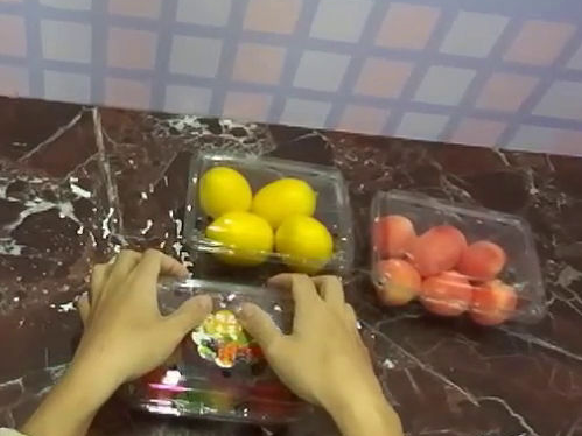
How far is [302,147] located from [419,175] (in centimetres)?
15.3

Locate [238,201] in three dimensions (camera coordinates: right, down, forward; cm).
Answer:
(-5.6, -1.8, 67.1)

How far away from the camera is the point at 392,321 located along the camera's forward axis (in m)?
0.683

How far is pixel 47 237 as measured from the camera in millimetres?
629

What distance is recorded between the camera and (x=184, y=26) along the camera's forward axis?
28.59 inches

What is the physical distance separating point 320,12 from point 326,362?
0.428 m

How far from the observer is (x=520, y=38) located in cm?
80.0

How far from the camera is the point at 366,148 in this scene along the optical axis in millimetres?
856

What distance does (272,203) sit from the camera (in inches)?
26.82

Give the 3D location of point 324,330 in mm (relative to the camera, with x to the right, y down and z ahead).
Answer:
(26, 90, 499)

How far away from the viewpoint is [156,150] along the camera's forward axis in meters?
0.755

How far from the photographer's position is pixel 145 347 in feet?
1.472

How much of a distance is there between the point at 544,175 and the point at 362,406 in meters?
0.569

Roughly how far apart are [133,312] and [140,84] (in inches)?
15.77

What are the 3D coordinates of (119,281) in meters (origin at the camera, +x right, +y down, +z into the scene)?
(-0.140, 0.051, 0.491)

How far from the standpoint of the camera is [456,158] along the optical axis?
89.0 cm
